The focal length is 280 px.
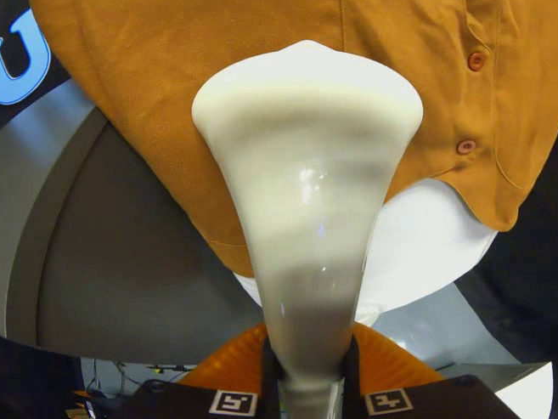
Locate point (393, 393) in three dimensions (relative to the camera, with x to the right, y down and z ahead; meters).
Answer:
(0.034, 0.067, 0.063)

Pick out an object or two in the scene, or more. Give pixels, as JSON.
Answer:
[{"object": "white rounded form", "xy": [425, 246]}, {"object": "cream garment steamer", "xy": [306, 186]}, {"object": "mustard shirt", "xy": [238, 0]}]

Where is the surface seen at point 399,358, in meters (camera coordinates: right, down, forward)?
(0.048, 0.072, 0.092)

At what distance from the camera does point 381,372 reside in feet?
0.274

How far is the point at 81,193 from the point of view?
0.420ft

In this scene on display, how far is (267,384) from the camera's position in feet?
0.273

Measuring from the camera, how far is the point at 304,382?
0.102m

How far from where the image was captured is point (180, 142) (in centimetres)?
13.6

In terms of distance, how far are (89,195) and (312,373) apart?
156 mm

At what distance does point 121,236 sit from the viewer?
156mm

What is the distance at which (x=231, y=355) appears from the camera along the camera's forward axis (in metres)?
0.105

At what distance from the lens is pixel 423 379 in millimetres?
73
